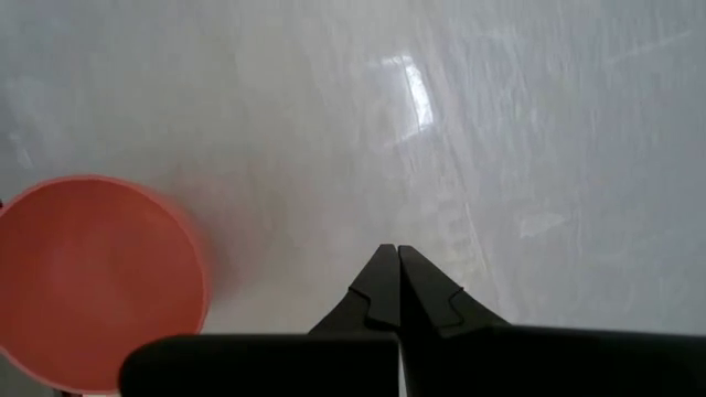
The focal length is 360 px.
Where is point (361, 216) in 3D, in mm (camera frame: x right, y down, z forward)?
(4, 14, 309)

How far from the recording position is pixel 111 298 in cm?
28.2

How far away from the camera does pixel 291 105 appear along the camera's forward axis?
0.974 feet

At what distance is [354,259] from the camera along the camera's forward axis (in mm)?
314

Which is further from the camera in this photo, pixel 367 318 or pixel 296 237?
pixel 296 237

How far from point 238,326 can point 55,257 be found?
5.90 inches

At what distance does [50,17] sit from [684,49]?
0.524 metres

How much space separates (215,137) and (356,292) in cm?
26.4

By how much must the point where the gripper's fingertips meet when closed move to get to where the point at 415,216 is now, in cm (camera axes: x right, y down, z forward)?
(4.0, -0.4, 20.1)

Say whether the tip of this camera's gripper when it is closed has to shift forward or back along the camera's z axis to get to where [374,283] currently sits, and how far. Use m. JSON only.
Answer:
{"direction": "back", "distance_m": 0.032}

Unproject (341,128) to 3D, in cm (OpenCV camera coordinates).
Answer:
(-1.3, -6.0, 30.1)

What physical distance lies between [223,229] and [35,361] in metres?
0.145

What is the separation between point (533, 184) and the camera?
1.013 feet

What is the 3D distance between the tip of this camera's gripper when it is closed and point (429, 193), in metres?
0.207

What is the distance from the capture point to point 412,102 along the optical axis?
300 millimetres

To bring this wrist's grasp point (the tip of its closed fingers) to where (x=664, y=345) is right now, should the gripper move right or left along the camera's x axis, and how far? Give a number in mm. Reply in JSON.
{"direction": "right", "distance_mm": 20}

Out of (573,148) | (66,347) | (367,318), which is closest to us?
(367,318)

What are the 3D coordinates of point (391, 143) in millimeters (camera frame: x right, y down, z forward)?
(29, -48, 303)

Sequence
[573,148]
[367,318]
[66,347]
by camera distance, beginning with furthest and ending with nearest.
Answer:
[573,148]
[66,347]
[367,318]

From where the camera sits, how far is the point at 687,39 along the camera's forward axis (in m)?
0.298

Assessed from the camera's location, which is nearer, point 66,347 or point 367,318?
point 367,318

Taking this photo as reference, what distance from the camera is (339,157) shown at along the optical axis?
303mm

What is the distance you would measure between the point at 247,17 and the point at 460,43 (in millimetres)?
177

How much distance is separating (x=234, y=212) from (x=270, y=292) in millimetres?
78

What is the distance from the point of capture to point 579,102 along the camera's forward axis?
0.991 ft

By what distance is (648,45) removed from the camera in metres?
0.298

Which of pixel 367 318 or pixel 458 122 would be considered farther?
pixel 458 122
